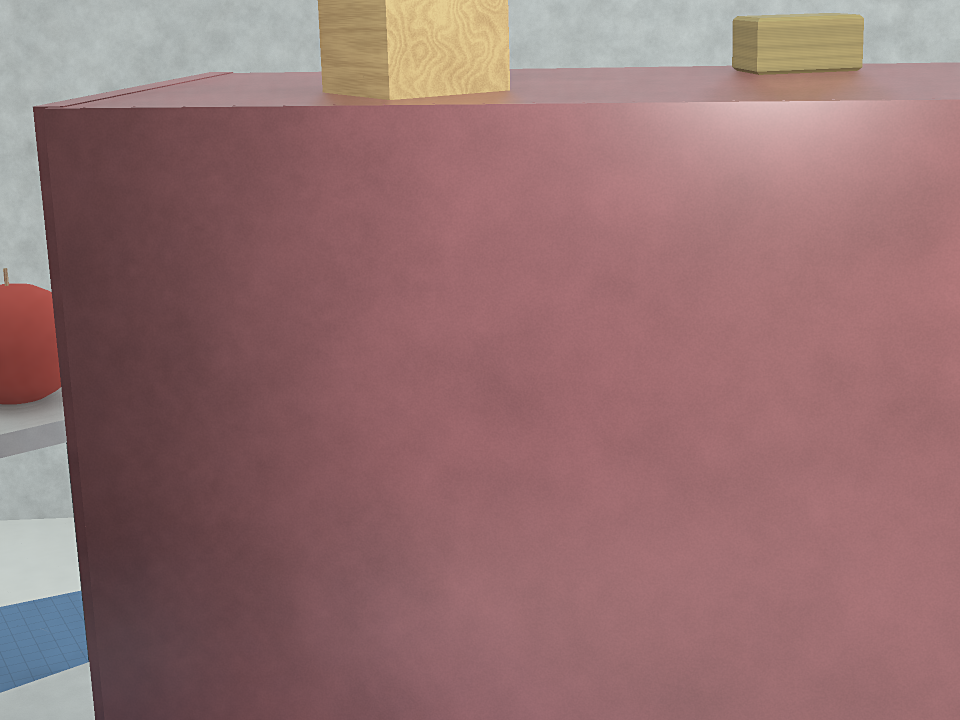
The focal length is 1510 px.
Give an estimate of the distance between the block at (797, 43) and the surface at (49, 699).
69.0 centimetres.

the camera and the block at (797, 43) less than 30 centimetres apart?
No.

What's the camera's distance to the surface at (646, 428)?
54.6 centimetres.

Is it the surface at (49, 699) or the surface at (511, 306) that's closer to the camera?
The surface at (511, 306).

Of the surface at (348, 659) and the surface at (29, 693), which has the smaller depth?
The surface at (348, 659).

